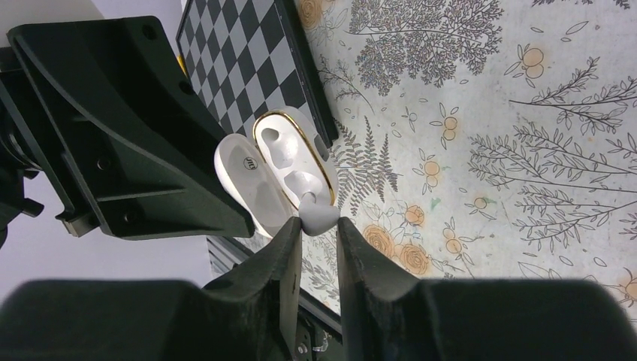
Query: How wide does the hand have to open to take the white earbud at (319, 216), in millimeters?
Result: 17 mm
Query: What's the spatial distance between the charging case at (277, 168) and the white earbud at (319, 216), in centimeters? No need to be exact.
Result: 3 cm
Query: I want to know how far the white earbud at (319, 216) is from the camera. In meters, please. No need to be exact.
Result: 0.14 m
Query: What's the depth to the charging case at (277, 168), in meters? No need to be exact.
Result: 0.15 m
